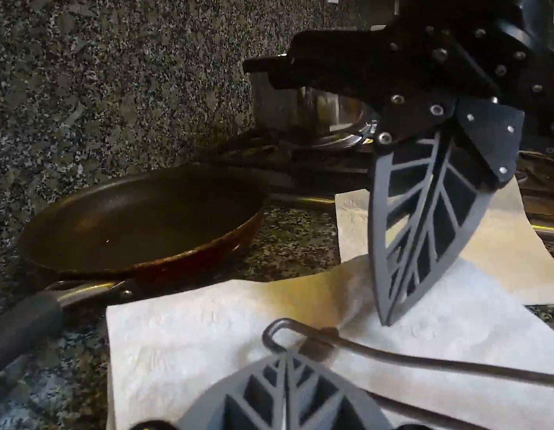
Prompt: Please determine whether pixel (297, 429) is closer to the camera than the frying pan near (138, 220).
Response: Yes

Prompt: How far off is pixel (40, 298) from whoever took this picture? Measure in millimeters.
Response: Roughly 187 mm

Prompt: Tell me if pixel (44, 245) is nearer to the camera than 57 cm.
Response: Yes

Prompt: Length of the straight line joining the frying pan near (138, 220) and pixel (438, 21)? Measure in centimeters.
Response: Roughly 29.8 cm

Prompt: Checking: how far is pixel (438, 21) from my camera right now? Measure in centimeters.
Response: Roughly 14.1 cm

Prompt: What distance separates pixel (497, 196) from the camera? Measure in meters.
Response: Roughly 0.320 m

